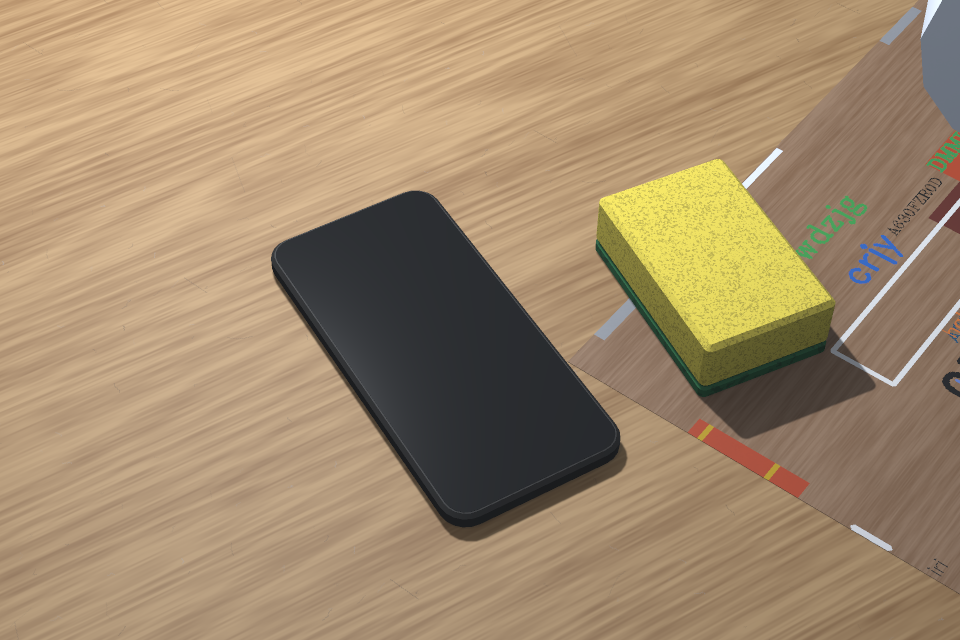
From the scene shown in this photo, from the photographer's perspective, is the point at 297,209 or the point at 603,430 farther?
the point at 297,209

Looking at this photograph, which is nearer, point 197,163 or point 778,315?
point 778,315

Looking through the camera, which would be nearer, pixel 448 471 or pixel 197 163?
pixel 448 471

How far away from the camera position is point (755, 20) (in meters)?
0.85

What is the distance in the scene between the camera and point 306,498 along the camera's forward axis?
26.59 inches

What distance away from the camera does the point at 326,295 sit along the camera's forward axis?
2.392 feet

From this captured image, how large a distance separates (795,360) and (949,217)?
0.11m

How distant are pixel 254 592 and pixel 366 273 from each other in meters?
0.15

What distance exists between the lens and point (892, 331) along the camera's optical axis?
0.73 meters

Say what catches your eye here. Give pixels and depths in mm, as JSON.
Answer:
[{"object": "sponge", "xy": [713, 277], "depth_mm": 708}]

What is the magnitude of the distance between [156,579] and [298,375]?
0.338 ft

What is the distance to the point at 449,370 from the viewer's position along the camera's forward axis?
705 millimetres

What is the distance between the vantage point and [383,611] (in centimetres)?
64.4

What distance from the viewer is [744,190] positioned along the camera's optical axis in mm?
738

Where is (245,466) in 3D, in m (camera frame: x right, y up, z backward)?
(-0.087, -0.054, -0.685)

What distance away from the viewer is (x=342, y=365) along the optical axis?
0.71 metres

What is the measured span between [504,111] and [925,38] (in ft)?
0.66

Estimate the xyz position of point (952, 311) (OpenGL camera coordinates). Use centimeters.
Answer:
(18.9, 0.3, -73.8)
